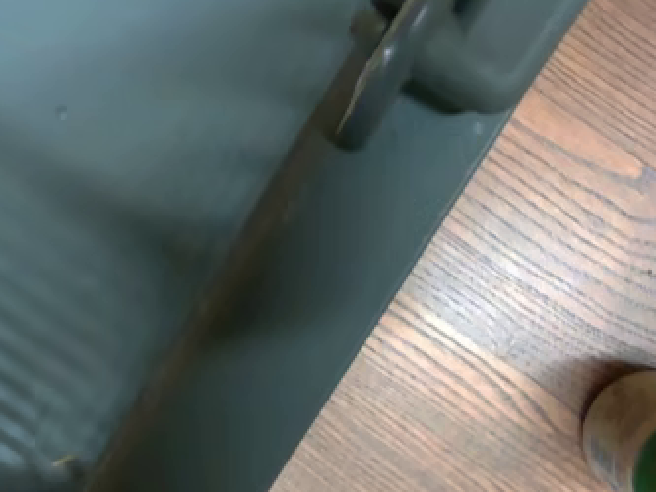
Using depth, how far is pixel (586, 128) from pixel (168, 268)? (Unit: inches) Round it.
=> 9
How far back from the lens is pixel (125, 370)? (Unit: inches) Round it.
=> 13
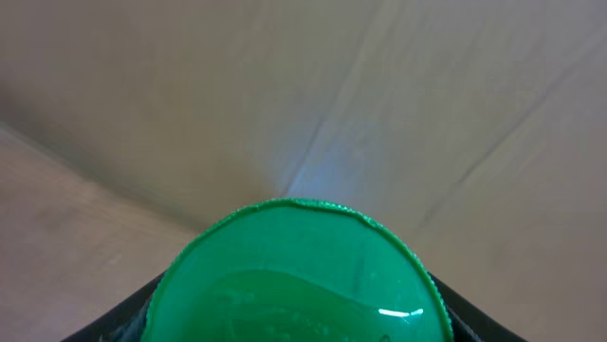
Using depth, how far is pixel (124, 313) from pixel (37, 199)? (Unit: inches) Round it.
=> 17
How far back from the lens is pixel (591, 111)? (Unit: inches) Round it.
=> 9
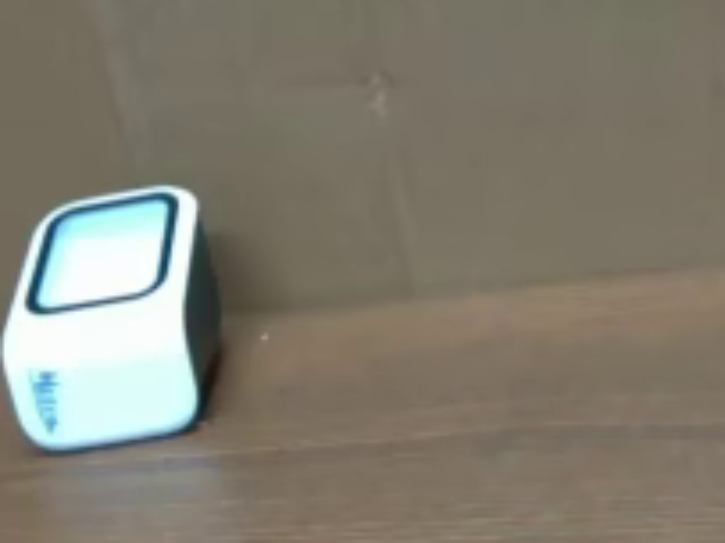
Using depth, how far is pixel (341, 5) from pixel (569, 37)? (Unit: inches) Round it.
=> 5
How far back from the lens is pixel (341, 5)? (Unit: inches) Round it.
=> 24
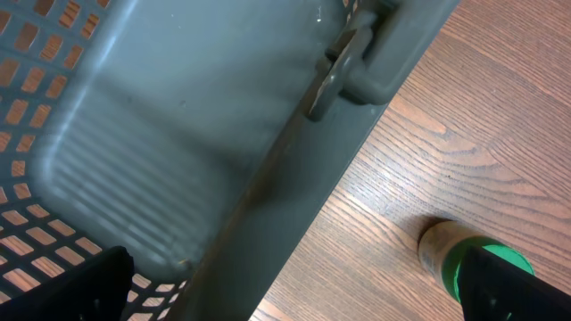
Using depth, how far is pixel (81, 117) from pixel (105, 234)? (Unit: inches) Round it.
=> 5
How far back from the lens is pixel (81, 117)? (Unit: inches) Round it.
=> 13
